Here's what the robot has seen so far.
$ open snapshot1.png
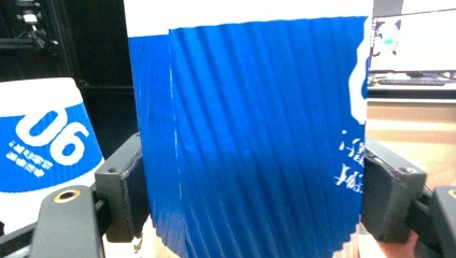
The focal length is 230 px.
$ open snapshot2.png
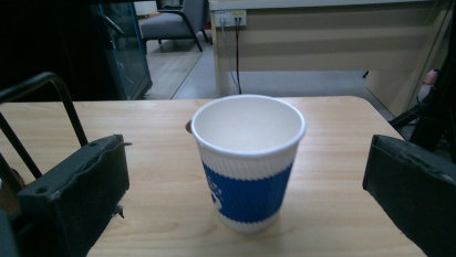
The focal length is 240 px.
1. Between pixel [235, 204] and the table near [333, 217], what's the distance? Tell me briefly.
Straight line: 9.3 centimetres.
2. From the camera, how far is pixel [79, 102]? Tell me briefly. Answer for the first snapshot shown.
About 17.6 centimetres.
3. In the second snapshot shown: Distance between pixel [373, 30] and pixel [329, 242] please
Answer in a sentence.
They're about 145.0 centimetres apart.
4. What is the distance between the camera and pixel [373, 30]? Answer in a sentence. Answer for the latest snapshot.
It's roughly 129.3 centimetres from the lens.
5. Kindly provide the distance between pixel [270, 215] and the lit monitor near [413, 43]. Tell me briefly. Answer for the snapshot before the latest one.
Approximately 189.3 centimetres.
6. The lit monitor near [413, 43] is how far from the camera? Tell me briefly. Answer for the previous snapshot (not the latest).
Looks like 145.0 centimetres.
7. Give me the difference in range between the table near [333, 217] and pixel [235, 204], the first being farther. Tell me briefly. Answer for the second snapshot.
Looks like 3.3 centimetres.
